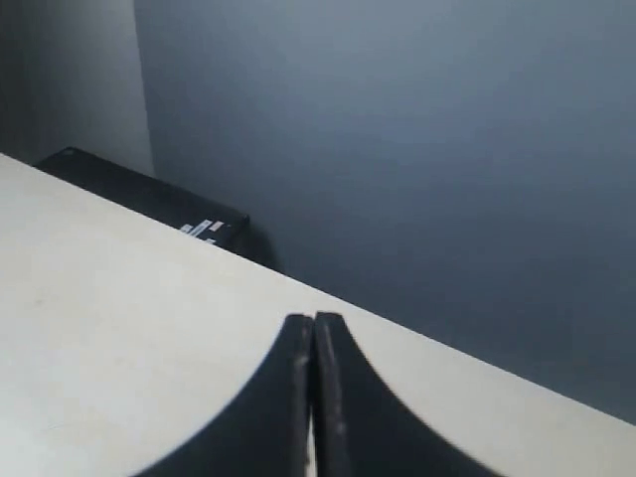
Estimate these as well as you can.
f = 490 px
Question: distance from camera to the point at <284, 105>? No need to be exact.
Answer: I'd estimate 884 mm.

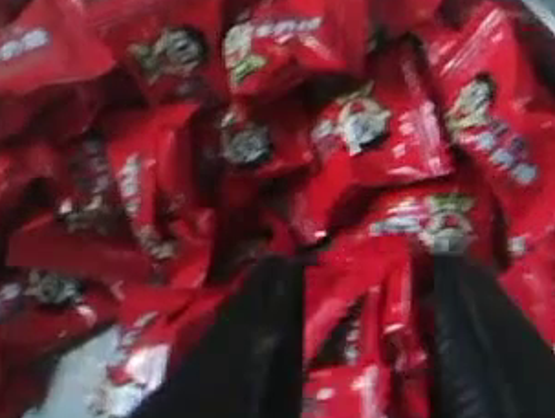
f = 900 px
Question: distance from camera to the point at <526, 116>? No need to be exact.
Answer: I'd estimate 172 mm.

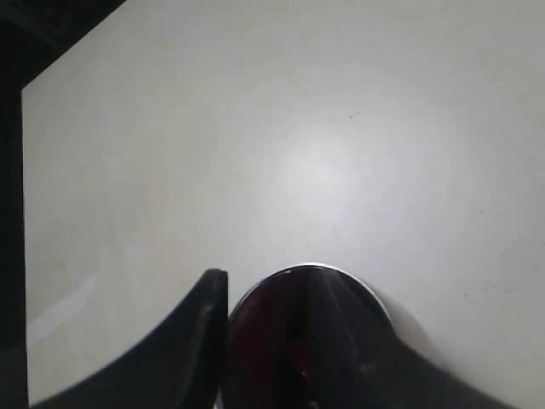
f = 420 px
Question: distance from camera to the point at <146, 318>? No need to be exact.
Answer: I'd estimate 281 mm.

